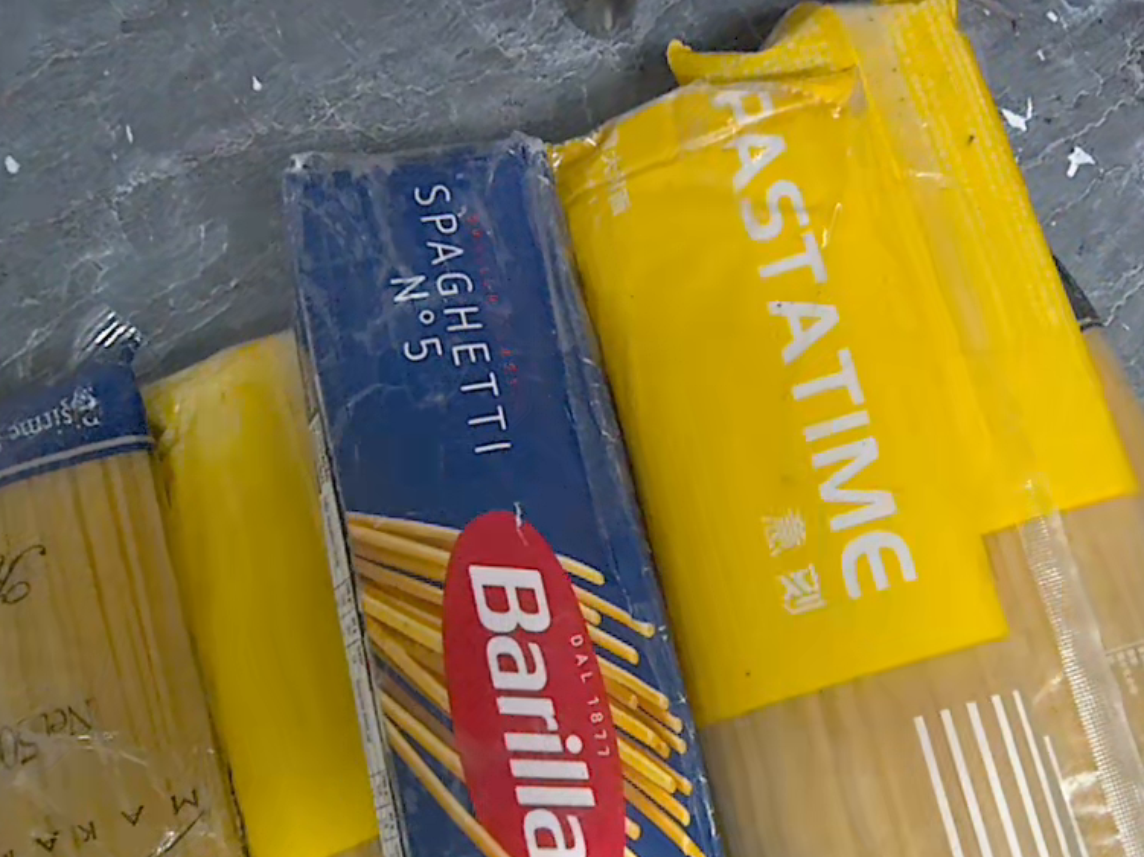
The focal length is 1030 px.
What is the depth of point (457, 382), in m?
0.235
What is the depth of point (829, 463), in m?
0.232
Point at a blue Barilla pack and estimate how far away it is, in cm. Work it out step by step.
Pixel: (547, 821)
Edge pixels: (383, 819), (694, 746)
Apparent size = √((694 − 383)² + (819 − 746)²) = 319 px
Physical size ≈ 6.8 cm
Distance = focal length × physical size ÷ apparent size = 1030 × 6.8 ÷ 319 = 22.0 cm
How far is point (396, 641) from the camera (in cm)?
21.9
